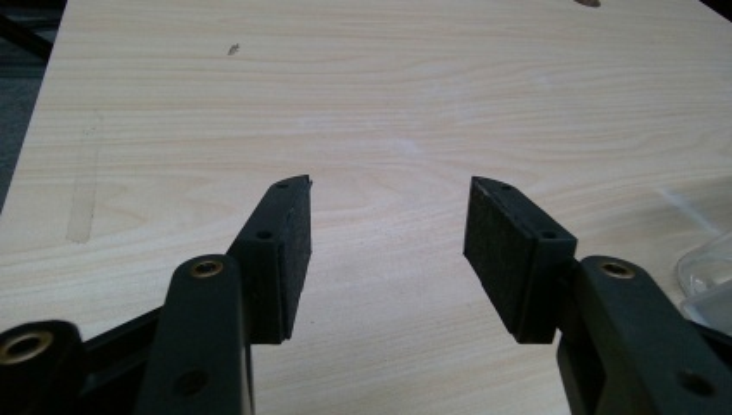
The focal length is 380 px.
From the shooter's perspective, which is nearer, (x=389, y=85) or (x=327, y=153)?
(x=327, y=153)

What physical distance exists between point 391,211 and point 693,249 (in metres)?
0.20

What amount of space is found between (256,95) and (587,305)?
23.6 cm

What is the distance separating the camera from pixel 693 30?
1.600 feet

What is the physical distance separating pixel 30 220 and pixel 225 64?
152 millimetres

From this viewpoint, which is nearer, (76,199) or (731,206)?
(76,199)

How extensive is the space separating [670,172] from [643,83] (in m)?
0.13

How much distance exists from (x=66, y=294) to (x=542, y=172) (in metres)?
0.28

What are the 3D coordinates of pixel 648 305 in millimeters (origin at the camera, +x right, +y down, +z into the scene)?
(48, 17, 63)

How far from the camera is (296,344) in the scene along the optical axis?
0.16 meters

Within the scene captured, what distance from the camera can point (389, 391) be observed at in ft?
0.52

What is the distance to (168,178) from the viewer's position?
0.20 m

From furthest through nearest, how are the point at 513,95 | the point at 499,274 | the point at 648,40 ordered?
the point at 648,40 → the point at 513,95 → the point at 499,274

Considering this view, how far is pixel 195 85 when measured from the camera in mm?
247

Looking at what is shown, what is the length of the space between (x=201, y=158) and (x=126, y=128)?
0.157ft

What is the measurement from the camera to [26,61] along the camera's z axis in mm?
1078

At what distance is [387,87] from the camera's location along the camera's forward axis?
28.5 cm

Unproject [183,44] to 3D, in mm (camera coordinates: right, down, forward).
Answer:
(-132, -119, 270)

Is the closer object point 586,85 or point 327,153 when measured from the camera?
point 327,153

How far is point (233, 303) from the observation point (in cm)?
6.3

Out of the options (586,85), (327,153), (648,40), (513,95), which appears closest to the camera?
(327,153)

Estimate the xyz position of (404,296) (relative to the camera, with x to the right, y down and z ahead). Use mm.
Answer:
(19, 44, 187)

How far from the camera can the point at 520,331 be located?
8.5cm
